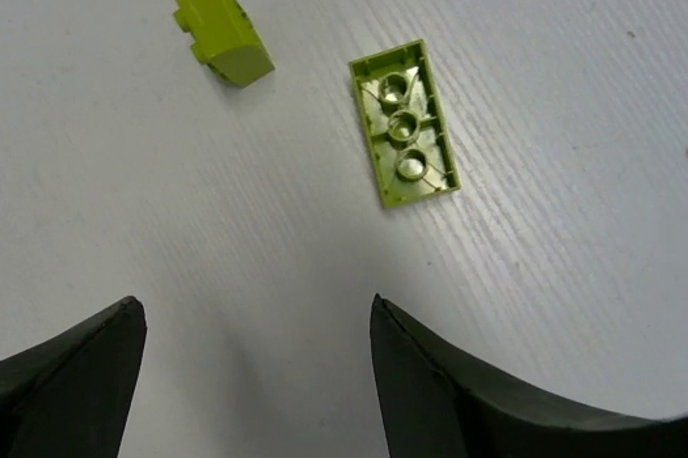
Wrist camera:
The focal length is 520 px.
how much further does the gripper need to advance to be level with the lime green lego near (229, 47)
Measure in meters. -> 0.112 meters
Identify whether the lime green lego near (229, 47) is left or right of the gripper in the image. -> left
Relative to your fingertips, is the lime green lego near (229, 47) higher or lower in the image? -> higher
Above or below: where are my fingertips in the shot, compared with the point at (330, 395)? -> above
